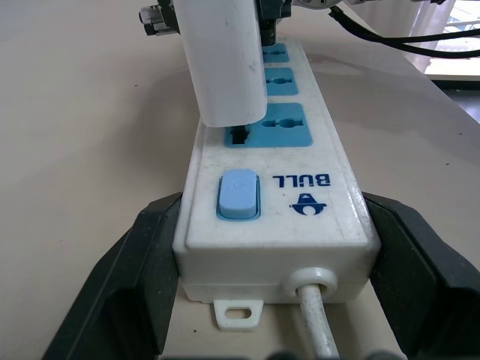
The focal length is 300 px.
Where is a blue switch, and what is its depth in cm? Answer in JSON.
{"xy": [238, 204], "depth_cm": 8.5}
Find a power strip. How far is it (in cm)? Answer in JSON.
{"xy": [310, 234], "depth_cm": 8.0}
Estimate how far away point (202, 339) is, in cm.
9.1
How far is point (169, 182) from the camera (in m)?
0.14
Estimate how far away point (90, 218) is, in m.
0.12
